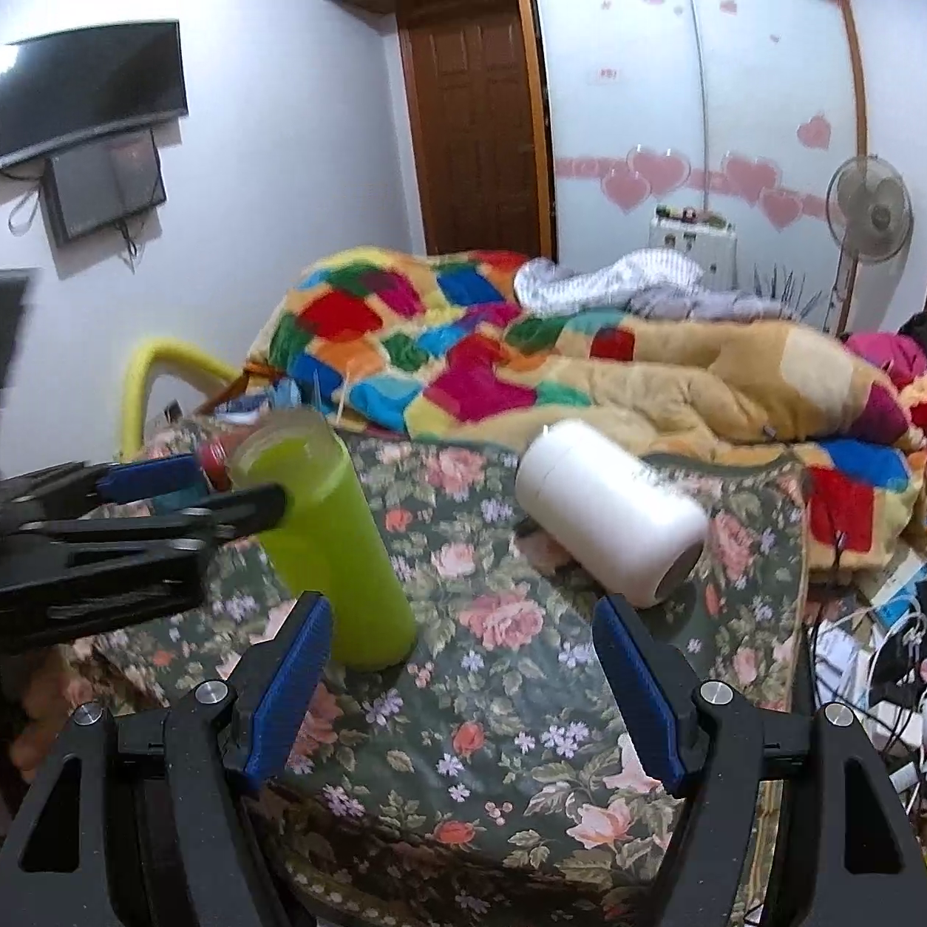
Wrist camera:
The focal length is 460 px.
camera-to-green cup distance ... 207 millimetres
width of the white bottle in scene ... 78 millimetres
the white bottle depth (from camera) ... 271 millimetres
